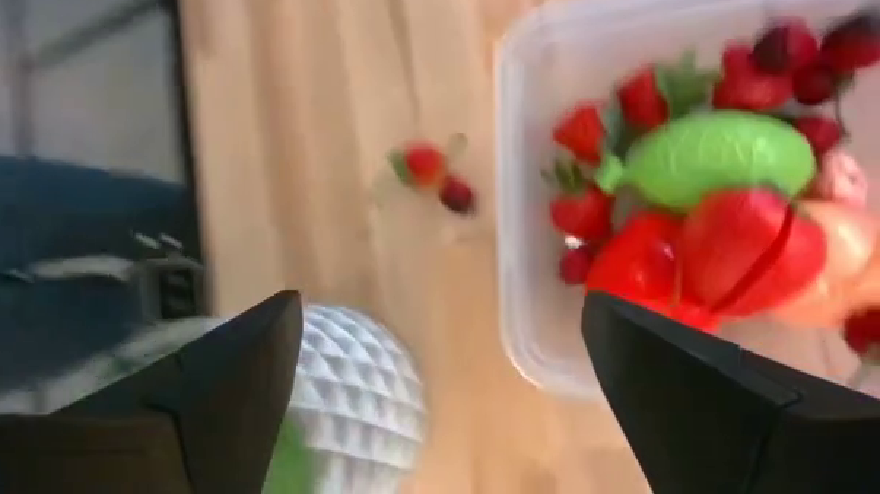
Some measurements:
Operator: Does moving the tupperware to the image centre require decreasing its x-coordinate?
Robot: Yes
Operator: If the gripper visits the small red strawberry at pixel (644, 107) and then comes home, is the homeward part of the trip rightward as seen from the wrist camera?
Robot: No
